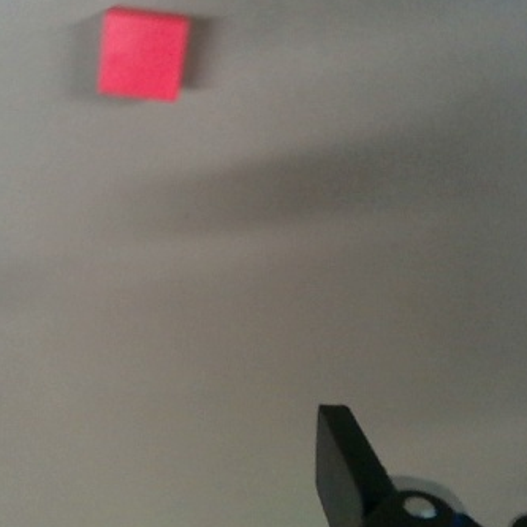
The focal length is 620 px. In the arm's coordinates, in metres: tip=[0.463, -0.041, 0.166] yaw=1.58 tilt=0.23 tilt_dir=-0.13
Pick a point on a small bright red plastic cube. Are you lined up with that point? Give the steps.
Small bright red plastic cube: at (144, 43)
Going straight down, the gripper lands at: (166, 227)
Offset right in the picture ≈ -0.006 m
Offset up in the picture ≈ 0.097 m
Picture right, in the arm's axes = (cos(yaw), sin(yaw)) = (cos(1.58), sin(1.58)) = (-0.009, 1.000)
Picture up, in the arm's axes = (-sin(yaw), cos(yaw)) = (-1.000, -0.009)
Move = offset right * picture right + offset up * picture up = -0.006 * (-0.009, 1.000) + 0.097 * (-1.000, -0.009) = (-0.097, -0.007) m
Goal = tip + move = (0.463, -0.041) + (-0.097, -0.007) = (0.366, -0.048) m
Distance to move = sqrt((-0.097)^2 + (-0.007)^2) = 0.097 m
Lined up (within 0.02 m)? 0.097 >= 0.02, so no
